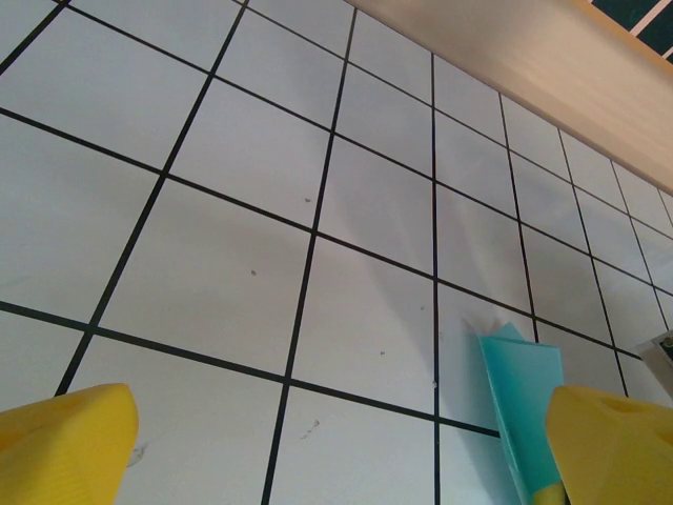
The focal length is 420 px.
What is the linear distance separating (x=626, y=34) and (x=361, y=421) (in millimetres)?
524

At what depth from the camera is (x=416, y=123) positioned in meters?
0.391

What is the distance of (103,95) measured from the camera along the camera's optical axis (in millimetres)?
253

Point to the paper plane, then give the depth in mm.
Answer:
(521, 404), 265 mm

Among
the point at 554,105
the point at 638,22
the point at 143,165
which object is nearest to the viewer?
the point at 143,165

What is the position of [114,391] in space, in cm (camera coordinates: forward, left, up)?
(8.6, 4.6, -2.9)

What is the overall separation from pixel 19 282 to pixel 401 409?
20.9 centimetres

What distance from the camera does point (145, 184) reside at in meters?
0.239

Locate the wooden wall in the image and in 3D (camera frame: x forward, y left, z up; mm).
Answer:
(526, 63), at (501, -233, 232)

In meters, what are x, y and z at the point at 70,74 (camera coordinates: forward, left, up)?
(0.250, 0.160, 0.110)

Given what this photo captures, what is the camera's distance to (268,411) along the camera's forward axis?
212mm

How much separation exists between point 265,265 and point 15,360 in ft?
0.415

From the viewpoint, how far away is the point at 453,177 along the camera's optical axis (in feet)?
1.242

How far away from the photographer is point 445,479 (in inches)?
9.42

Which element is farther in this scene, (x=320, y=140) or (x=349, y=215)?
(x=320, y=140)

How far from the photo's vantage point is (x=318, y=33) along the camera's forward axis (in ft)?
1.268

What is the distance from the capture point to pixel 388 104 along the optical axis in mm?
385

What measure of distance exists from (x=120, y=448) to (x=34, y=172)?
0.187m

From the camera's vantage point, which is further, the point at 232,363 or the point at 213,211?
the point at 213,211
